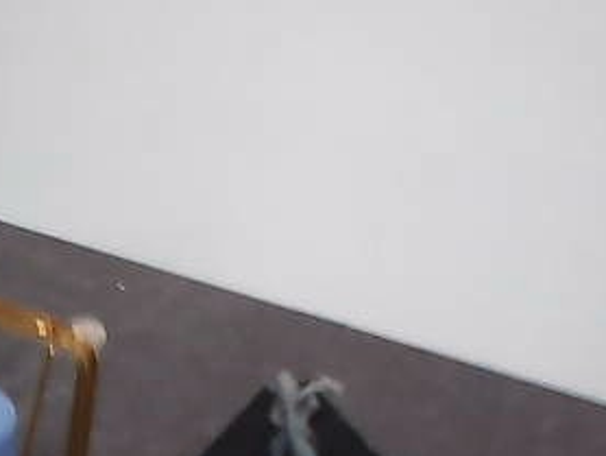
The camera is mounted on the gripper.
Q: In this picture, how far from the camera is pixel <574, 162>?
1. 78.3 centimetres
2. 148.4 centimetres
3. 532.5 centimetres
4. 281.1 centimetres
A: 1
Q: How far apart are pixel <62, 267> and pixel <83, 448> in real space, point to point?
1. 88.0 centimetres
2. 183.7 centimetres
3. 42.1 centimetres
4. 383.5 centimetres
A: 3
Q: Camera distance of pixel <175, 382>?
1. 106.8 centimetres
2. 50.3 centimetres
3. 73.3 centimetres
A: 3
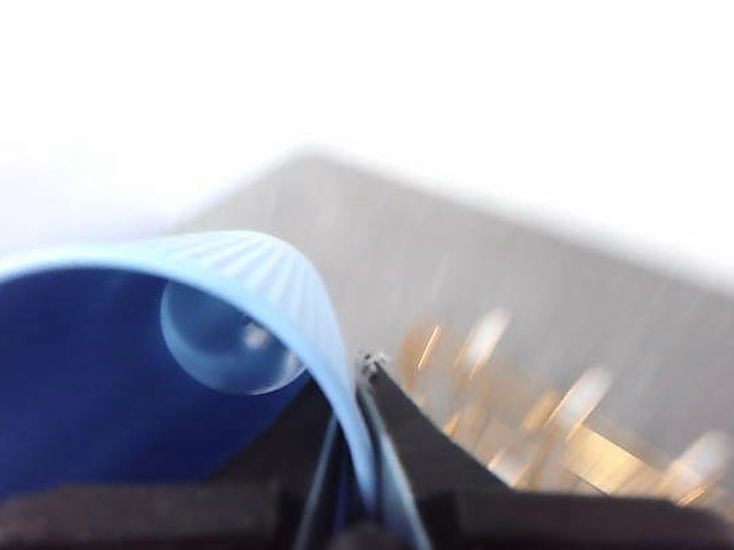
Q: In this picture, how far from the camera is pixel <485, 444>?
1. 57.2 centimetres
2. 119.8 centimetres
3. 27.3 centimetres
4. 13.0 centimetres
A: 1
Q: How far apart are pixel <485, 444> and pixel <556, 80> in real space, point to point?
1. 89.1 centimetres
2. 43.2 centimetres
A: 2
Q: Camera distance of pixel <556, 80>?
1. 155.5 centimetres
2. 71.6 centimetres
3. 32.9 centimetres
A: 2
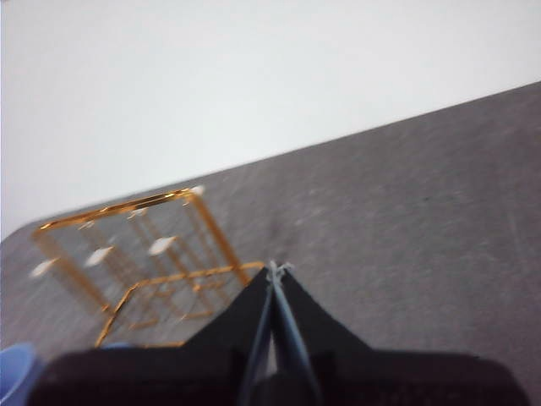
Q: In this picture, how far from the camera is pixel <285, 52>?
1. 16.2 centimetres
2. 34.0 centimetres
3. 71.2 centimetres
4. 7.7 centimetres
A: 3
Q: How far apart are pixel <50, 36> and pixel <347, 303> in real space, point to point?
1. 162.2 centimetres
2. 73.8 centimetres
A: 2
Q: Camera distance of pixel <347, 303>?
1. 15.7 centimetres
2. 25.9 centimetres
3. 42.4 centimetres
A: 3
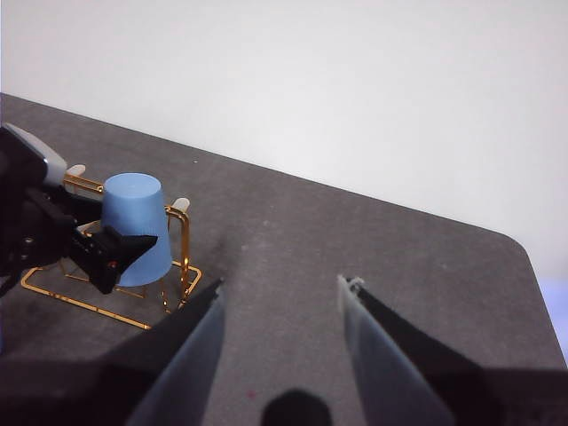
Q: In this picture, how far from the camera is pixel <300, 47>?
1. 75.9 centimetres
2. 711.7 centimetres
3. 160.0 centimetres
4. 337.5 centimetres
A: 1
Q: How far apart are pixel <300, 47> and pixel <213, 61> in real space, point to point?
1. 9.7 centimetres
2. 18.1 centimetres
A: 2
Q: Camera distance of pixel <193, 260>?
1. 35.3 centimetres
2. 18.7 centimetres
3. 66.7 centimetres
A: 3
